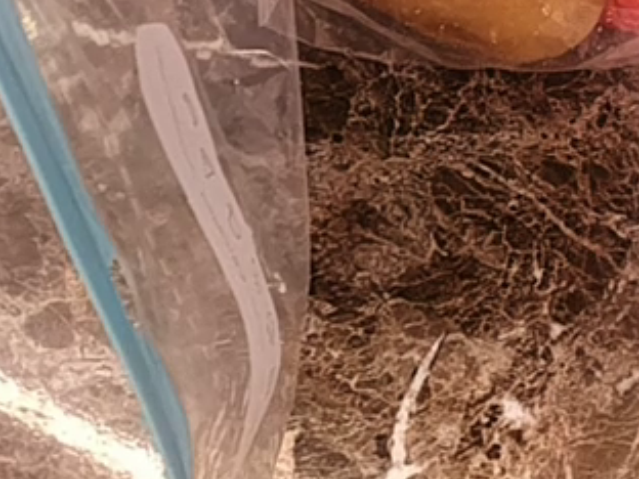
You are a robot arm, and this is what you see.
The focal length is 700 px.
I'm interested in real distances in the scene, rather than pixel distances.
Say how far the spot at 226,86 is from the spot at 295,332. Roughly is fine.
approx. 80 mm
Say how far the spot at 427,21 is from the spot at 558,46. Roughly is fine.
approx. 37 mm
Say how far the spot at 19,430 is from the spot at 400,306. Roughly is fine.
approx. 132 mm
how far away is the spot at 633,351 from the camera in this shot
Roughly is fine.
approx. 236 mm
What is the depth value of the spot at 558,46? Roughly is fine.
approx. 180 mm
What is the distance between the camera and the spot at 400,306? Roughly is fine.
approx. 226 mm
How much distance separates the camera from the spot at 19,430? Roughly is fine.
approx. 214 mm
